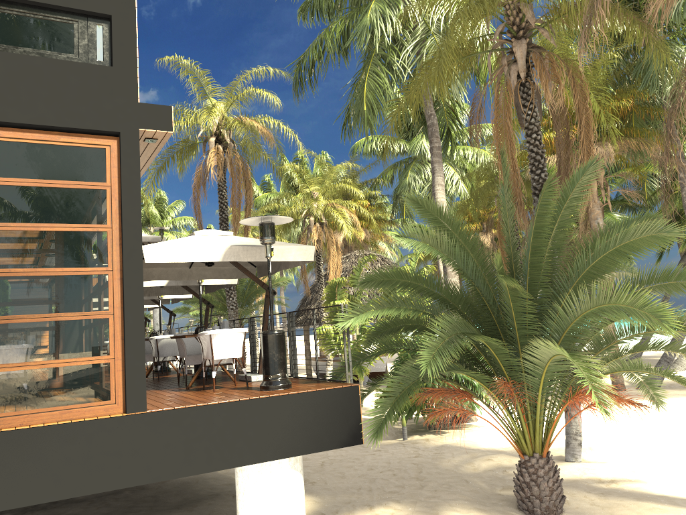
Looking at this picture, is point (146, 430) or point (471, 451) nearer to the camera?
point (146, 430)

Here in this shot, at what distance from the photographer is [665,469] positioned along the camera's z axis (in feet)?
29.1

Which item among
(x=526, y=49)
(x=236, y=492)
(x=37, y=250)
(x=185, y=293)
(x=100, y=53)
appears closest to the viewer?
(x=37, y=250)

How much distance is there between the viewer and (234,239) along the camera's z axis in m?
8.50

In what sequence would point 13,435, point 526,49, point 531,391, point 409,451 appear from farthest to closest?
point 409,451 → point 526,49 → point 531,391 → point 13,435

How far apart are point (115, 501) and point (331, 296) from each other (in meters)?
8.90

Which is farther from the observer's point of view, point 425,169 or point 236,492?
point 425,169

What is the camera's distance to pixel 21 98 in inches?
234

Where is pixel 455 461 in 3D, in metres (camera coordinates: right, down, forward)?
(1.95, 3.75, 10.34)

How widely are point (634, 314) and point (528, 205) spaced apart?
19464mm

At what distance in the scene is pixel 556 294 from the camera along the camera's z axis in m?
7.68

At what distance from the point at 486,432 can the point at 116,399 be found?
918 cm

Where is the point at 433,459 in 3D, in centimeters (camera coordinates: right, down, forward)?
(161, 380, 1062)

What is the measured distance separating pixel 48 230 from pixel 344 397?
3.76m

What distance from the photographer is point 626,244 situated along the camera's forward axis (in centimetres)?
687

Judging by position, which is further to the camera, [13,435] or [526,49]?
[526,49]

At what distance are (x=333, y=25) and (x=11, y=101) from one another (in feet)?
39.0

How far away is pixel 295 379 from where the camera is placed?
28.1 ft

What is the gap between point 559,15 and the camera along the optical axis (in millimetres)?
9855

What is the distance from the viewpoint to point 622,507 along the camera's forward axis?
7.64m

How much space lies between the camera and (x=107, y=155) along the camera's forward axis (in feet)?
20.8

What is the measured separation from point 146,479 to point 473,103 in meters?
8.57

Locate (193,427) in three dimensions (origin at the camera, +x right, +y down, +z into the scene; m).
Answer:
(-1.58, 1.91, 6.25)
